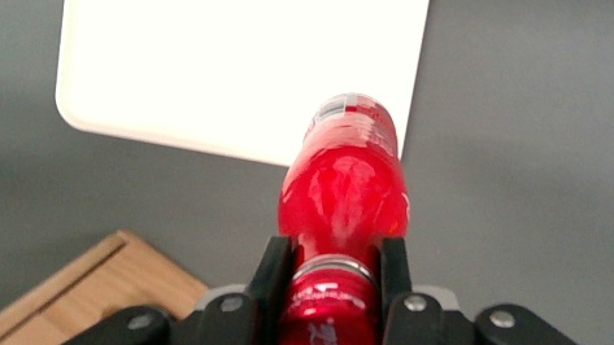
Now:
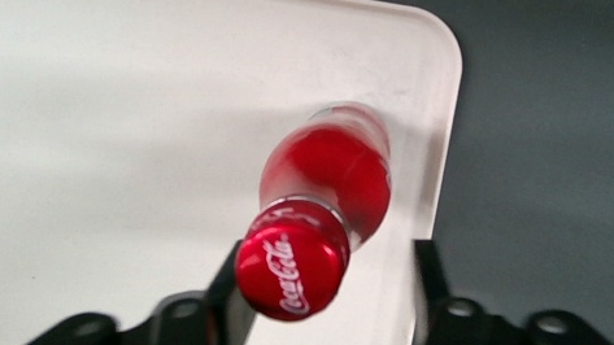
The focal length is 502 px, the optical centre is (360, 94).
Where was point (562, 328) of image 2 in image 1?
on the gripper
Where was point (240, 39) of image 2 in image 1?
out of view
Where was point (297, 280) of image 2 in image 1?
moved
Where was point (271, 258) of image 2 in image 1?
moved
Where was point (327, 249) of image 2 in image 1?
moved
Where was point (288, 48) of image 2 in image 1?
out of view
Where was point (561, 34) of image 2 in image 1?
out of view
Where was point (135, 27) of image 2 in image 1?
out of view
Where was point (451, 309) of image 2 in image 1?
on the gripper
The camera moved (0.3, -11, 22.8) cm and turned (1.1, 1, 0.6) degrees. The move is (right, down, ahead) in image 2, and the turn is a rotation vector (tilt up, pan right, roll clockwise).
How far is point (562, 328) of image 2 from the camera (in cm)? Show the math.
Same point in image 1: it moves with the camera, so can't triangulate
Estimated depth ≈ 9.6 cm
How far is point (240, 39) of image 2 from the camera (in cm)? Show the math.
Same point in image 1: out of view, so can't triangulate
Estimated depth ≈ 30.0 cm
